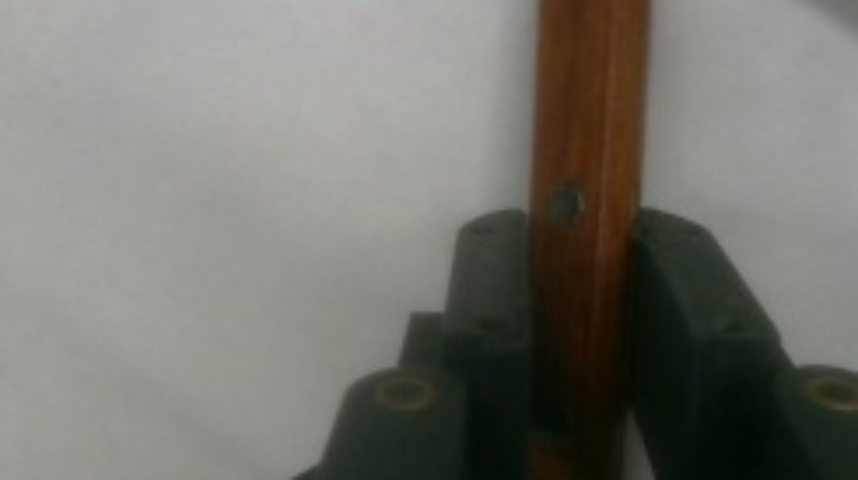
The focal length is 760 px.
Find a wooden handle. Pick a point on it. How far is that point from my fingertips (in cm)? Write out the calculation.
Where the fingertips would meet: at (567, 261), depth ≈ 11.2 cm
Wooden handle: at (583, 418), depth ≈ 8.5 cm
Forward = object depth − fingertip depth = 8.5 − 11.2 = -2.7 cm
Right of the fingertips ≈ 0.0 cm
Down from the fingertips ≈ 1.6 cm
Straight-line distance = √(forward² + right² + down²) = √((-2.7)² + 0.0² + 1.6²) = 3.1 cm
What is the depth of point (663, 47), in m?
0.114
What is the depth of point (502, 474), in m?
0.073
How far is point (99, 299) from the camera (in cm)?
11.8
